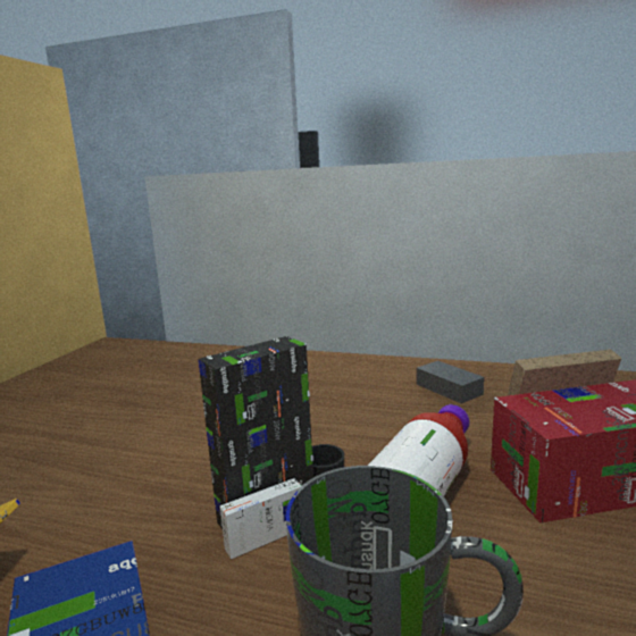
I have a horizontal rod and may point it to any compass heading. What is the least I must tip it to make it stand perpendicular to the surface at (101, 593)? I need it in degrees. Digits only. 90
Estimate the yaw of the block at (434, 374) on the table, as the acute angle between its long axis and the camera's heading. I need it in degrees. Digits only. 33
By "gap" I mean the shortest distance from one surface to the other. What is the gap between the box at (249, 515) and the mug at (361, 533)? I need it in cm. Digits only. 6.5
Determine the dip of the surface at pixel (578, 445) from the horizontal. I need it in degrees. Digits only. 90
